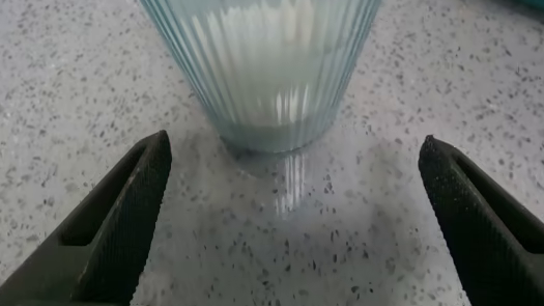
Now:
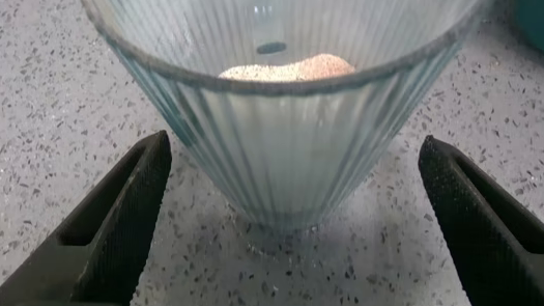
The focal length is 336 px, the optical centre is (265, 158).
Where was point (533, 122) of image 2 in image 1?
[494, 58]
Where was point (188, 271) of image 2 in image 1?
[184, 193]
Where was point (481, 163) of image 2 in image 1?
[446, 94]
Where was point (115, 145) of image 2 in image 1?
[113, 89]
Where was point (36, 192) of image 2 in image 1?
[42, 132]
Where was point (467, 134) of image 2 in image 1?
[435, 69]
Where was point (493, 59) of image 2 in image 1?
[461, 3]
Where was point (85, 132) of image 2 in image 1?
[84, 78]
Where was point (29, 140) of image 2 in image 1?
[32, 87]
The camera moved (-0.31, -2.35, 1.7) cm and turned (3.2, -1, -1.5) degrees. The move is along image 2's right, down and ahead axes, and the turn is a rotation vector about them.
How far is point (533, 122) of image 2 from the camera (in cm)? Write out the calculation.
In image 1: (494, 58)
Lens distortion: small
Corrected for the turn = (494, 58) rotated by (-3.2, 1, 1.5) degrees = (502, 83)
Parallax in y = 83 − 122 = -39 px
Pixels from centre = 83 − 158 = -75 px
Depth = (focal length × move down − pixels from centre × move ahead) / parallax = (336 × (-2.35) − (-75) × 1.7) / (-39) = (-789.6 − (-127.5)) / (-39) = -662.1 / (-39) = 17.0 cm
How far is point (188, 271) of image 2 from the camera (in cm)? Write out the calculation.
In image 1: (184, 193)
Lens distortion: small
Corrected for the turn = (184, 193) rotated by (-3.2, 1, 1.5) degrees = (188, 210)
Parallax in y = 210 − 271 = -61 px
Pixels from centre = 210 − 158 = 52 px
Depth = (focal length × move down − pixels from centre × move ahead) / parallax = (336 × (-2.35) − 52 × 1.7) / (-61) = (-789.6 − 88.4) / (-61) = -878 / (-61) = 14.4 cm
